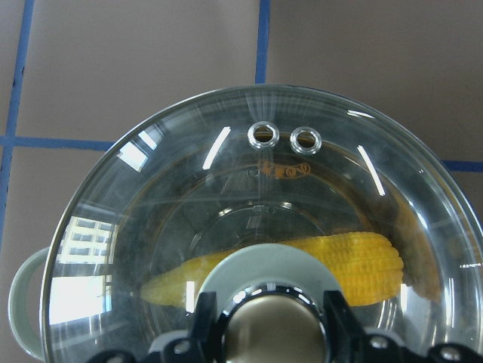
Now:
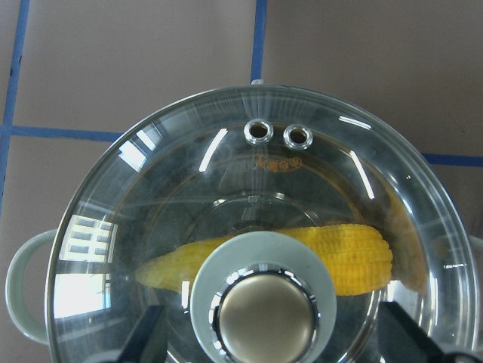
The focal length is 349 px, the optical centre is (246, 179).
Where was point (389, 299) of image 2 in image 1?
[401, 308]
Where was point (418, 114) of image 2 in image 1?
[424, 119]
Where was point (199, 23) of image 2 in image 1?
[201, 31]
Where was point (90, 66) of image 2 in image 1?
[93, 75]
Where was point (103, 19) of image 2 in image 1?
[105, 28]
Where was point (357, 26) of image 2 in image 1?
[360, 32]
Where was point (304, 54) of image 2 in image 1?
[307, 60]
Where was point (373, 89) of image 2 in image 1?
[377, 95]
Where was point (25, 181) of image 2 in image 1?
[28, 193]
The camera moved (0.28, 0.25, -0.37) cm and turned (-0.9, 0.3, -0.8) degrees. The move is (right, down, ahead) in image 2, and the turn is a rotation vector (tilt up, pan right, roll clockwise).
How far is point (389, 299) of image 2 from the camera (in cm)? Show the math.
In image 1: (401, 308)
Lens distortion: small
With the camera's turn undone = (401, 308) rotated by (0.9, -0.3, 0.8) degrees = (396, 304)
Parallax in x = 396 - 389 = 7 px, too small to triangulate
Depth ≈ 24.6 cm
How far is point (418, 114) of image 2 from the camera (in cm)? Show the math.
In image 1: (424, 119)
Lens distortion: small
With the camera's turn undone = (424, 119) rotated by (0.9, -0.3, 0.8) degrees = (423, 116)
Parallax in x = 423 - 418 = 5 px, too small to triangulate
Depth ≈ 34.1 cm
